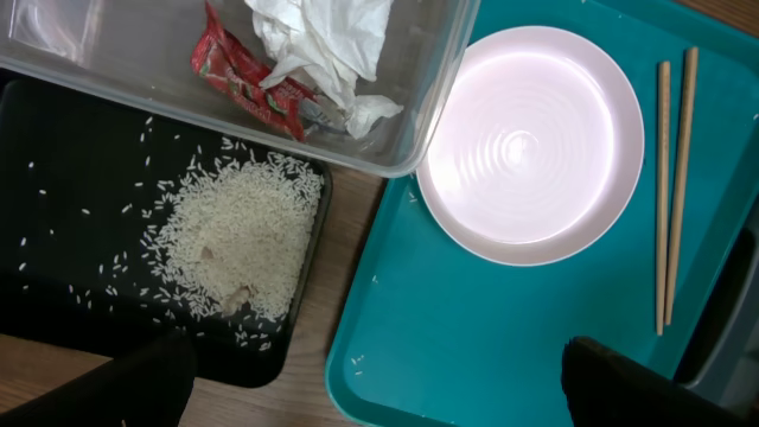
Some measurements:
<question>What lateral and vertical jog brings the TCP onto the line toward the red wrapper?
a. right by 103 millimetres, then down by 50 millimetres b. left by 103 millimetres, then down by 50 millimetres c. left by 103 millimetres, then up by 50 millimetres d. right by 103 millimetres, then up by 50 millimetres</question>
<answer>c.</answer>
<question>left/right + up/down from the gripper's centerline to the white napkin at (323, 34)
a. left by 39 millimetres, then down by 67 millimetres b. right by 39 millimetres, then down by 67 millimetres c. right by 39 millimetres, then up by 67 millimetres d. left by 39 millimetres, then up by 67 millimetres</question>
<answer>d.</answer>
<question>If I wanted my jaws lined up with the plate at (528, 172), how far would I slide sideways?
a. left by 123 millimetres b. right by 123 millimetres</question>
<answer>b.</answer>
<question>Looking at the gripper, is the teal tray at (459, 324) off to its left or its right?
a. right b. left</question>
<answer>a.</answer>
